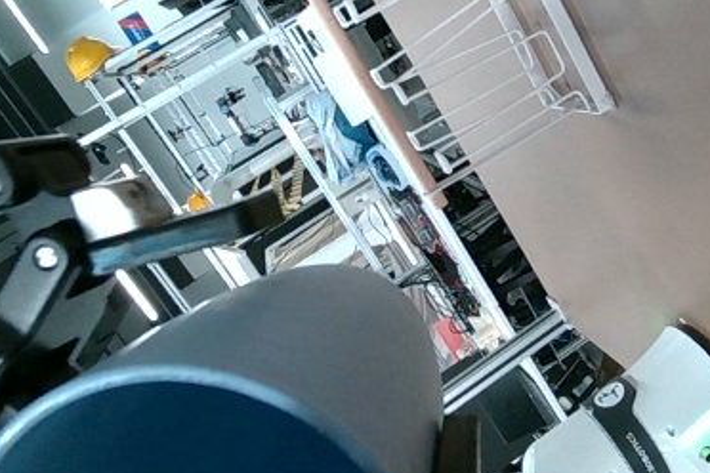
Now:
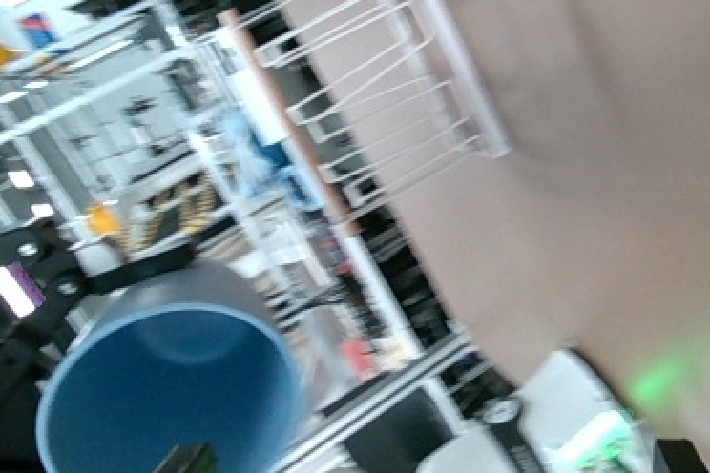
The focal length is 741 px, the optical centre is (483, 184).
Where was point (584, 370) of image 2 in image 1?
[701, 348]
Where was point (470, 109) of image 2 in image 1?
[566, 62]
